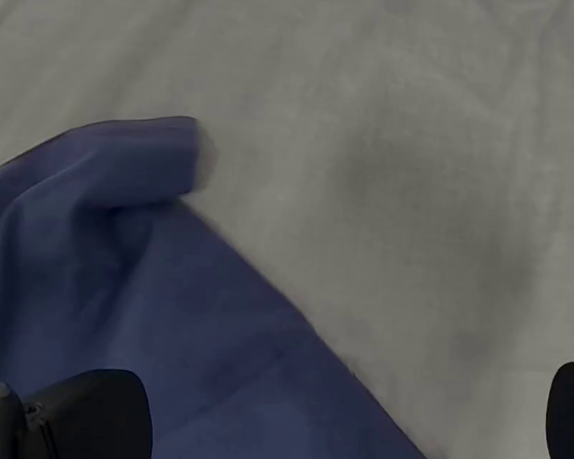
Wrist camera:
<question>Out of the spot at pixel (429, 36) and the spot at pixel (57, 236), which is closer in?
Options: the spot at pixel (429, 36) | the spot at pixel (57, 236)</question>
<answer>the spot at pixel (57, 236)</answer>
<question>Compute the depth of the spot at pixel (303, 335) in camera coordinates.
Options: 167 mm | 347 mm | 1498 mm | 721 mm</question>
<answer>167 mm</answer>
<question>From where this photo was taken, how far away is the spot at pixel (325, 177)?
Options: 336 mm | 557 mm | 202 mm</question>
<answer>202 mm</answer>
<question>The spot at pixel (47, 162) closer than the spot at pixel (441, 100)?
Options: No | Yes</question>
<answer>Yes</answer>
